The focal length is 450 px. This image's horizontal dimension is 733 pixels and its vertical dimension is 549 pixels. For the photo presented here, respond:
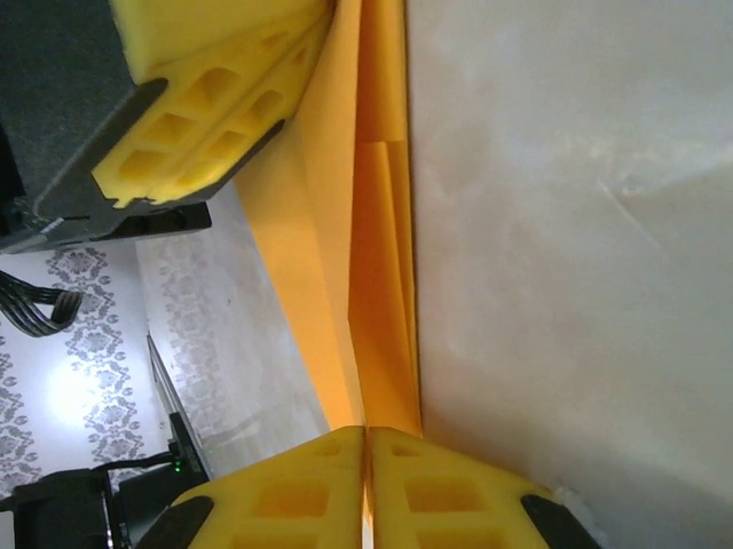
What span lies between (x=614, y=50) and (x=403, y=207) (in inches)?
1.68

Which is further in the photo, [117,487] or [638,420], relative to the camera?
[117,487]

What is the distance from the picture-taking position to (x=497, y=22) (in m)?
0.060

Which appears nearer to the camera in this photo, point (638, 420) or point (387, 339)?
point (638, 420)

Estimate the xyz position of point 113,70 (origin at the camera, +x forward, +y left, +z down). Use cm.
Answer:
(7.2, 4.1, -3.4)

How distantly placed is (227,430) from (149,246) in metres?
0.268

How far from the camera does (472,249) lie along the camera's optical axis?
0.072 metres

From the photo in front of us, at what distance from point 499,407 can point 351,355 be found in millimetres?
42

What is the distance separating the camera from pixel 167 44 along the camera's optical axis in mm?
71

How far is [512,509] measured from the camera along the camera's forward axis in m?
0.060

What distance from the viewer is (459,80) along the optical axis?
2.67 inches

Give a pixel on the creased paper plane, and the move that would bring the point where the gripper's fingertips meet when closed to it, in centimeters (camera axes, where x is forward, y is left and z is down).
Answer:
(377, 286), offset (0.2, -0.2, -3.4)

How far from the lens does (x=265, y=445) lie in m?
0.205

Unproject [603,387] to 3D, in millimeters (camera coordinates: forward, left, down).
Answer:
(57, -30, 14)

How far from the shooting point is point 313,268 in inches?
4.85

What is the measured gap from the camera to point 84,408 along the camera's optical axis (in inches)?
25.65

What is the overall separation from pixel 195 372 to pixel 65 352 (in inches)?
15.64

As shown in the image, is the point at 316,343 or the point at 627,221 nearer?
the point at 627,221
